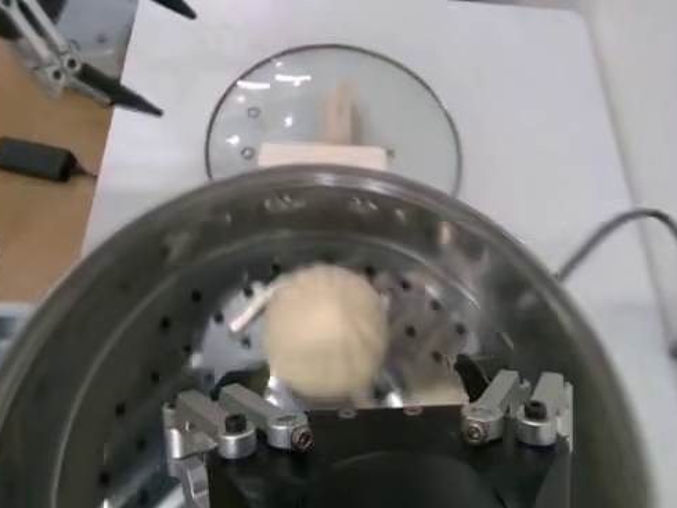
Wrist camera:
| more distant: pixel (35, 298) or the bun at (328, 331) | pixel (35, 298) |
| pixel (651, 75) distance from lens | 48.9 cm |
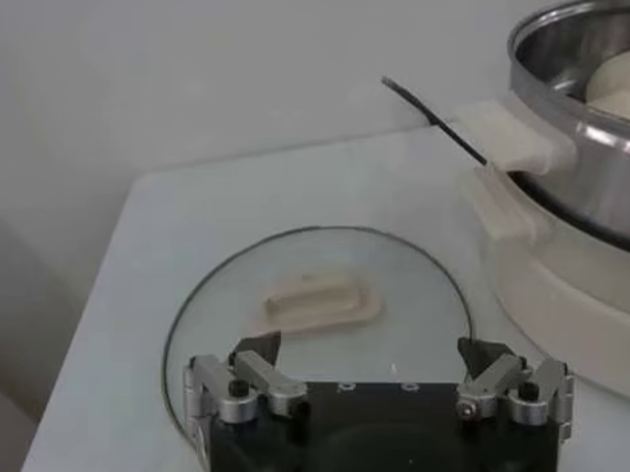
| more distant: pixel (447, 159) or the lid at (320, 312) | pixel (447, 159) |
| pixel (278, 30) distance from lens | 55.1 cm |
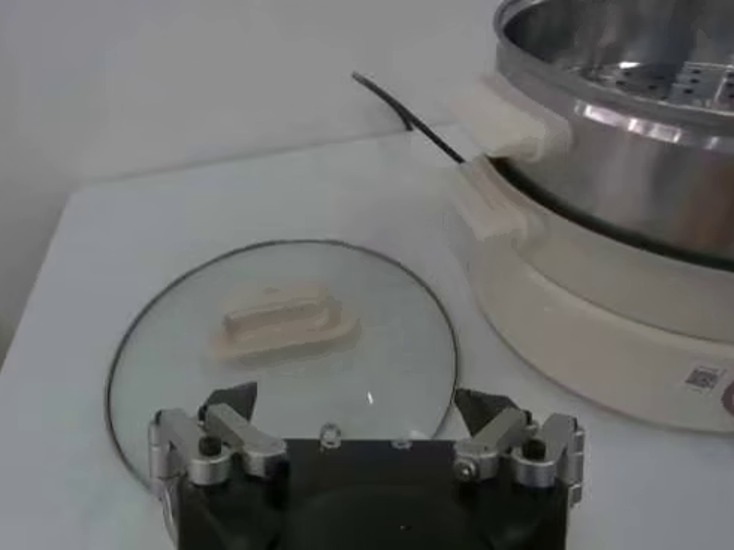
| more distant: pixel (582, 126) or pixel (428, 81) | pixel (428, 81) |
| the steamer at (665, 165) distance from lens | 25.1 cm |
